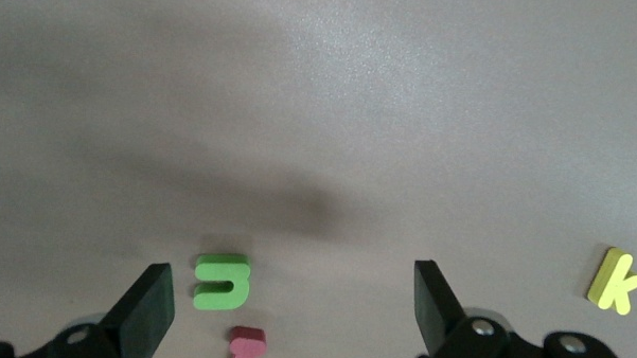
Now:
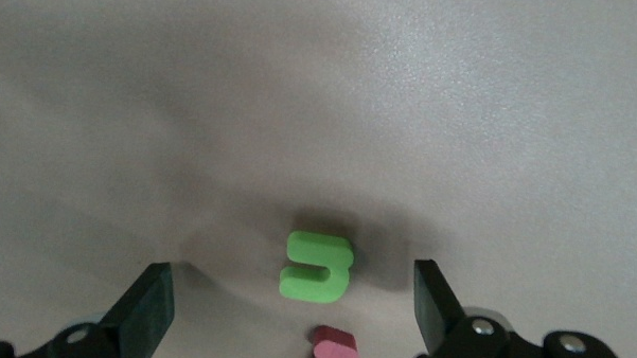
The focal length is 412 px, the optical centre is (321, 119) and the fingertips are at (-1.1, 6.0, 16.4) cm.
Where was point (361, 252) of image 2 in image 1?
[258, 262]
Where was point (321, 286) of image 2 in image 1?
[228, 296]
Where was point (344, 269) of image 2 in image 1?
[245, 280]
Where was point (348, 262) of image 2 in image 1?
[246, 274]
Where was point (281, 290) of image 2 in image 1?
[195, 304]
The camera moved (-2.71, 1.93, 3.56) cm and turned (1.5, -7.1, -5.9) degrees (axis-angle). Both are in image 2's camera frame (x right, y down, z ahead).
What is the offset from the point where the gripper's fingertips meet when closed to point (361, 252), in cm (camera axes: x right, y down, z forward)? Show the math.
Match in image 1: (258, 262)
Lens distortion: small
With the camera's turn undone = (258, 262) rotated by (-1.5, 7.1, 5.9) degrees = (294, 268)
Parallax in x = 294 - 361 = -67 px
Pixels from centre = 294 - 321 = -27 px
Depth = (focal length · move right - pixels from centre · move ahead) / parallax = (412 · (-2.71) - (-27) · 3.56) / (-67) = (-1116.52 - (-96.12)) / (-67) = -1020.4 / (-67) = 15.2 cm
Right of the camera = (x - centre x) · depth / focal length = (361 - 321) · 15.2 / 412 = 1.5 cm
Down from the camera = (y - centre y) · depth / focal length = (252 - 119) · 15.2 / 412 = 4.9 cm
From the fingertips = (right, down, depth) - fingertips = (1.5, 4.9, 15.2) - (-1.1, 6.0, 16.4) = (2.6, -1.1, -1.2) cm
Is that point where the fingertips would close? maybe
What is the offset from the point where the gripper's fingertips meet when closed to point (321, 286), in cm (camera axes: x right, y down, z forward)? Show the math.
Match in image 1: (228, 296)
Lens distortion: small
With the camera's turn undone = (228, 296) rotated by (-1.5, 7.1, 5.9) degrees = (262, 297)
Parallax in x = 262 - 321 = -59 px
Pixels from centre = 262 - 321 = -59 px
Depth = (focal length · move right - pixels from centre · move ahead) / parallax = (412 · (-2.71) - (-59) · 3.56) / (-59) = (-1116.52 - (-210.04)) / (-59) = -906.48 / (-59) = 15.4 cm
Right of the camera = (x - centre x) · depth / focal length = (321 - 321) · 15.4 / 412 = 0.0 cm
Down from the camera = (y - centre y) · depth / focal length = (286 - 119) · 15.4 / 412 = 6.2 cm
From the fingertips = (right, down, depth) - fingertips = (0.0, 6.2, 15.4) - (-1.1, 6.0, 16.4) = (1.1, 0.2, -1.0) cm
Is that point where the fingertips would close? yes
